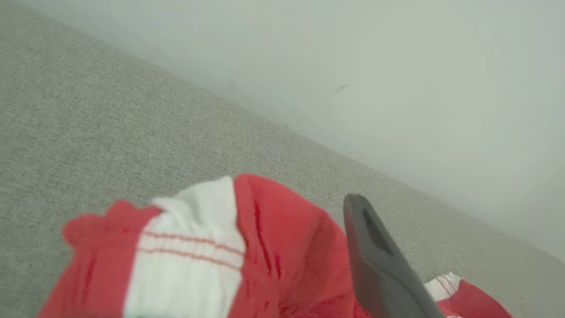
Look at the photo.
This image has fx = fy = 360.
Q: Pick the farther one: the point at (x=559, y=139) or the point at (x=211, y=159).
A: point at (x=559, y=139)
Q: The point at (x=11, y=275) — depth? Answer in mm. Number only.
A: 126
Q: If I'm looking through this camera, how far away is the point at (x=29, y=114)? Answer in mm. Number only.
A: 176
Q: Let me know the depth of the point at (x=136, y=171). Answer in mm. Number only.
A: 189
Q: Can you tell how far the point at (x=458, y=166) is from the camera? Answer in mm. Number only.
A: 577
